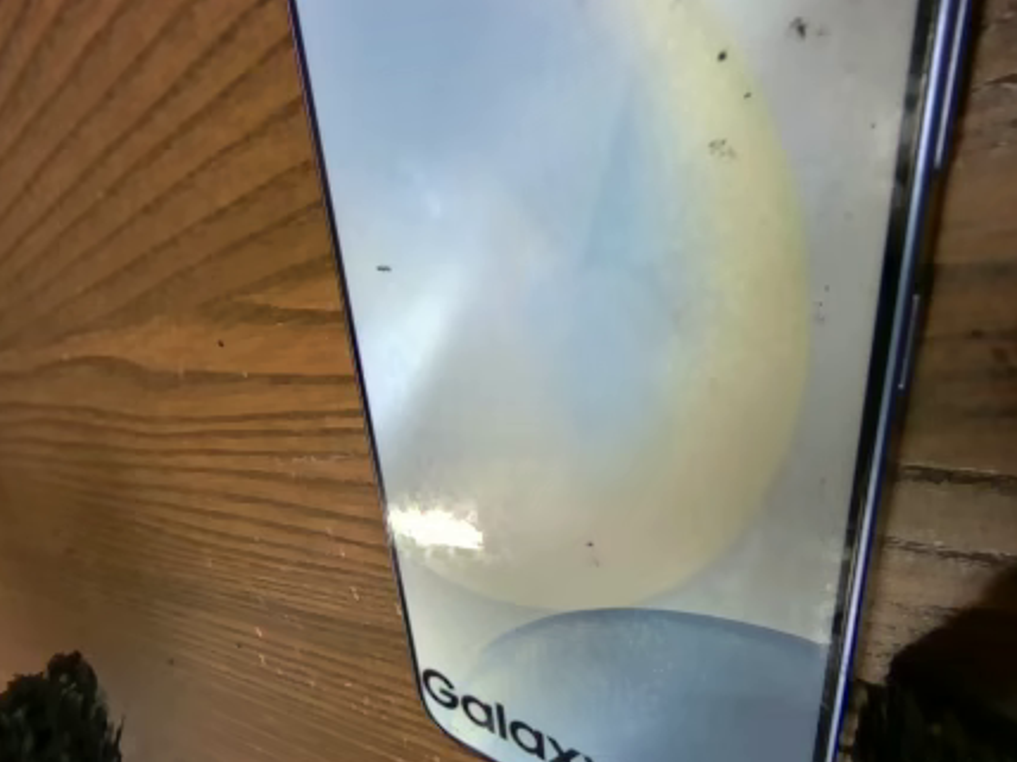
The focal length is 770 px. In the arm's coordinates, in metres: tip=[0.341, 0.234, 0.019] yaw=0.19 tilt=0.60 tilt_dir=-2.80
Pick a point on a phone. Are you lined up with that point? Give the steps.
Phone: pixel (628, 172)
Going straight down, the gripper lands at: (588, 608)
Error right in the picture ≈ 0.002 m
Error up in the picture ≈ 0.061 m
Picture right, in the arm's axes = (cos(yaw), sin(yaw)) = (cos(0.19), sin(0.19)) = (0.982, 0.189)
Picture up, in the arm's axes = (-sin(yaw), cos(yaw)) = (-0.189, 0.982)
Move = error right × picture right + error up × picture up = 0.002 × (0.982, 0.189) + 0.061 × (-0.189, 0.982) = (-0.010, 0.060) m
Target = tip + move = (0.341, 0.234) + (-0.010, 0.060) = (0.331, 0.294) m
Length of the move = √((-0.010)² + 0.060²) = 0.061 m
Lined up (within 0.02 m)? 0.061 ≥ 0.02, so no
